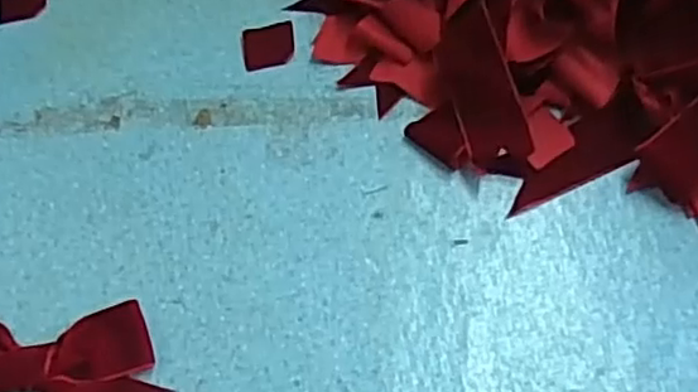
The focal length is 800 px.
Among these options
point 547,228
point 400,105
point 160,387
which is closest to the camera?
point 160,387

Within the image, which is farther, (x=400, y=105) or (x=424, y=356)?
(x=400, y=105)

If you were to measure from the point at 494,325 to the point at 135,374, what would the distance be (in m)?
0.191

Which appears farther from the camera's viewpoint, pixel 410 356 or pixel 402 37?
pixel 402 37

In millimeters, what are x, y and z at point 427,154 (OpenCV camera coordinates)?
(46, -24, 481)

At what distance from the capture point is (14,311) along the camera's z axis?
429 mm

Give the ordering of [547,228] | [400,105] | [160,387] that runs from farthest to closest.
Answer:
[400,105]
[547,228]
[160,387]

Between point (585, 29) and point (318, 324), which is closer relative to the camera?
point (318, 324)

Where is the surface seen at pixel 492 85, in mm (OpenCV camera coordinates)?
(83, -64, 470)

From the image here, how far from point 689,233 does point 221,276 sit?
0.863 ft

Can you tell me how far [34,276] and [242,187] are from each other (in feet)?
0.422

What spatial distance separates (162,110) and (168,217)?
0.259ft

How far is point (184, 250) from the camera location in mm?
451

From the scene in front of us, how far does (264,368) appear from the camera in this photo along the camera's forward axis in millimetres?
415

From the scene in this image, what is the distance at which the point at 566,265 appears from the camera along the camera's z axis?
0.437m

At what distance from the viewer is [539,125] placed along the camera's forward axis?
19.16 inches

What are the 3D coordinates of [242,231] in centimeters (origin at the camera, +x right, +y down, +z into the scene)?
(-6.2, 2.1, 45.7)

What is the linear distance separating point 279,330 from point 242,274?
0.040 metres

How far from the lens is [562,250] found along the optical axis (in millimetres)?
441

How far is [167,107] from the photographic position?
0.502 metres

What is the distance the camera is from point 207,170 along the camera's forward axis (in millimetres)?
478

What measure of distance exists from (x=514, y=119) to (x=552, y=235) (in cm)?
7.2

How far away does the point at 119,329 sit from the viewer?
41.4 centimetres
